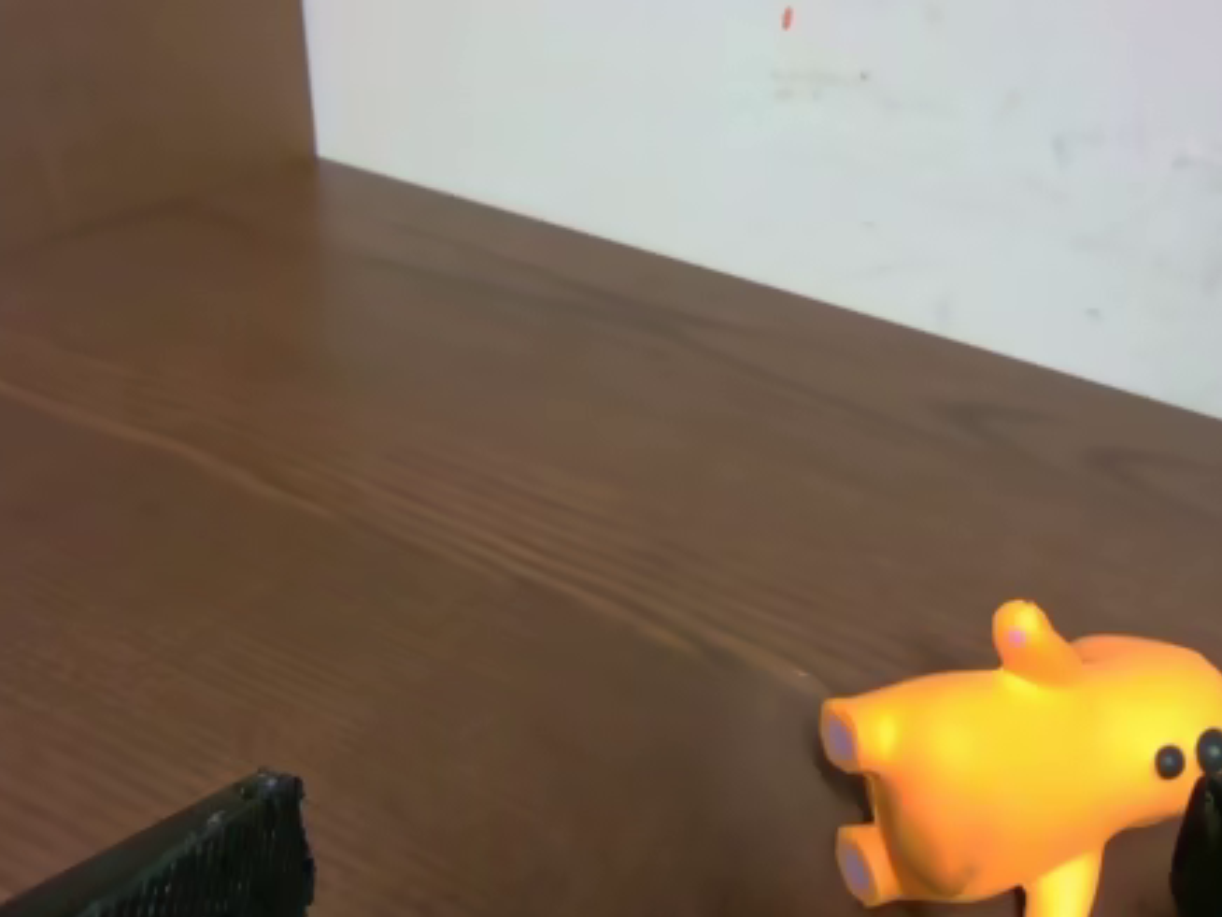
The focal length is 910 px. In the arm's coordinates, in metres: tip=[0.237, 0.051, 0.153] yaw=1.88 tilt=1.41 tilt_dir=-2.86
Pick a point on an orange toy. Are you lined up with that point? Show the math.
Orange toy: at (1032, 755)
Spot straight below the gripper: below the picture
Gap right in the picture ≈ 0.101 m
Gap up in the picture ≈ 0.102 m
Picture right, in the arm's axes = (cos(yaw), sin(yaw)) = (cos(1.88), sin(1.88)) = (-0.304, 0.953)
Picture up, in the arm's axes = (-sin(yaw), cos(yaw)) = (-0.953, -0.304)
Move = gap right × picture right + gap up × picture up = 0.101 × (-0.304, 0.953) + 0.102 × (-0.953, -0.304) = (-0.128, 0.065) m
Goal = tip + move = (0.237, 0.051) + (-0.128, 0.065) = (0.109, 0.116) m
Length of the move = √((-0.128)² + 0.065²) = 0.144 m
Lined up (within 0.02 m)? 0.144 ≥ 0.02, so no
